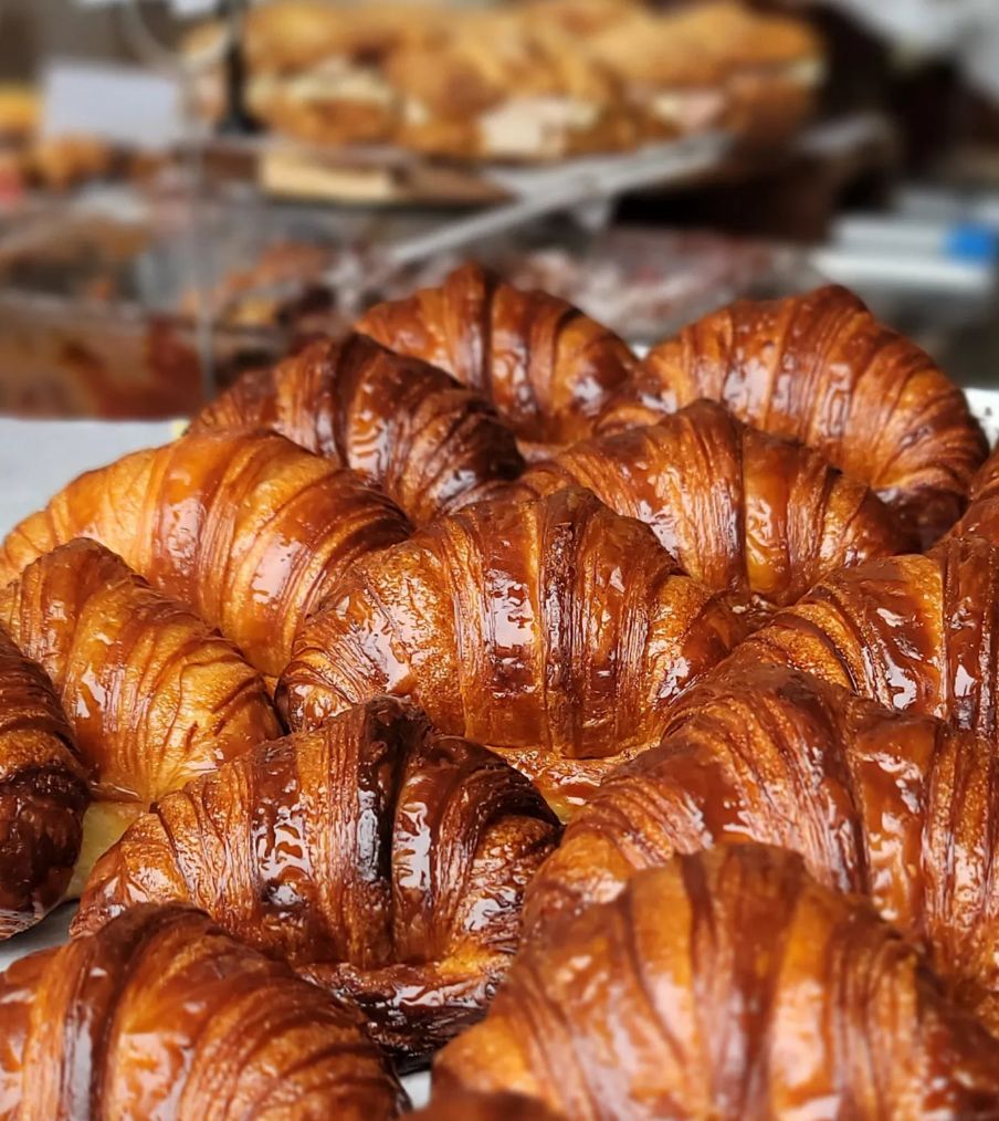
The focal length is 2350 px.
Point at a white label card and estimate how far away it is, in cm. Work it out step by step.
Pixel: (111, 103)
Edge pixels: (43, 90), (181, 116)
Size in the image = √((181 - 43)² + (116 - 90)²) = 140 px
Physical size ≈ 8.4 cm
Distance = focal length × physical size / size in the image = 2350 × 8.4 / 140 = 141.0 cm
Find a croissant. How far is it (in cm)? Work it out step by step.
Pixel: (353, 866)
Edge pixels: (124, 835), (524, 886)
Size in the image = √((524 - 124)² + (886 - 835)²) = 403 px
Physical size ≈ 13.3 cm
Distance = focal length × physical size / size in the image = 2350 × 13.3 / 403 = 77.6 cm
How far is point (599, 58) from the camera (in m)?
1.559
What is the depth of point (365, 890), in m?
0.768
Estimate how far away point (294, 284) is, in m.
1.396
